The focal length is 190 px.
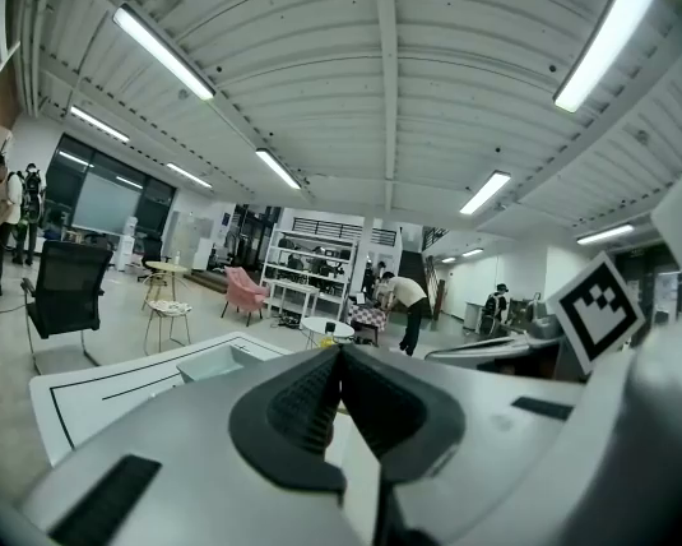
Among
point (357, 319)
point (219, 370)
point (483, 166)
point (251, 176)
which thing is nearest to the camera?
point (219, 370)

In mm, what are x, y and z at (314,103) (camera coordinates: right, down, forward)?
(-284, -1841, 1626)

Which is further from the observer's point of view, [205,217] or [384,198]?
[205,217]

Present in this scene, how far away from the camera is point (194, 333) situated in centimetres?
206.0

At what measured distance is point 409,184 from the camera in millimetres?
2813

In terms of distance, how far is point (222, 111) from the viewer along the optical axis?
1542 mm

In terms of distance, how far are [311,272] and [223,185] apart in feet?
10.01

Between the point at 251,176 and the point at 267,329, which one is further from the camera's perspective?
the point at 251,176

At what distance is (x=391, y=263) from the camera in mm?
4682

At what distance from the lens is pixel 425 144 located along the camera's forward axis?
1.96m

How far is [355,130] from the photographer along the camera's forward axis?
198.5 cm

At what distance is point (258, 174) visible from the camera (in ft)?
11.58

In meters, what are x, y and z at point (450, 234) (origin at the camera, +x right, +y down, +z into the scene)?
(2.836, -0.955, 4.526)

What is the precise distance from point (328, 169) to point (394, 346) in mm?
3353

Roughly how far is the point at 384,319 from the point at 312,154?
9.687 feet

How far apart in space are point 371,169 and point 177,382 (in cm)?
323.3

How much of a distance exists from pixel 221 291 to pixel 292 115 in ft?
13.60

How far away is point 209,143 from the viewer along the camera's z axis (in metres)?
2.49

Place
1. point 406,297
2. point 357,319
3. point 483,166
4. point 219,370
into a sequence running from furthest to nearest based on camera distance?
1. point 357,319
2. point 406,297
3. point 483,166
4. point 219,370

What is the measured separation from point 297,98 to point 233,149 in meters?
1.82

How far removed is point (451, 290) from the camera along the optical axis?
545.4 centimetres

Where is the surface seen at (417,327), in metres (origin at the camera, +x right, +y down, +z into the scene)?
(1.154, 0.834, 2.801)

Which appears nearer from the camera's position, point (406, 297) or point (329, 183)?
point (406, 297)
